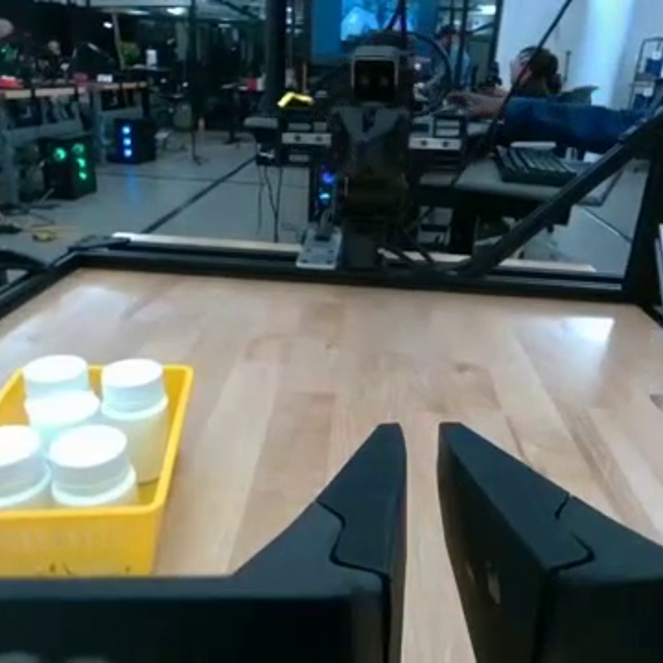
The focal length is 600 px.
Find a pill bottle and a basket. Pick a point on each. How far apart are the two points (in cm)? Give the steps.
Pill bottle: at (94, 481), depth ≈ 28.8 cm
Basket: at (46, 542), depth ≈ 28.4 cm
Difference across the image ≈ 3.5 cm
Depth difference = 28.8 - 28.4 = 0.4 cm
Distance = √(difference across the image² + depth difference²) = √(3.5² + 0.4²) = 3.5 cm
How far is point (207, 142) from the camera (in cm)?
453.8
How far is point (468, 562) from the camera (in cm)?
8.6
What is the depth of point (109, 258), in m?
0.77
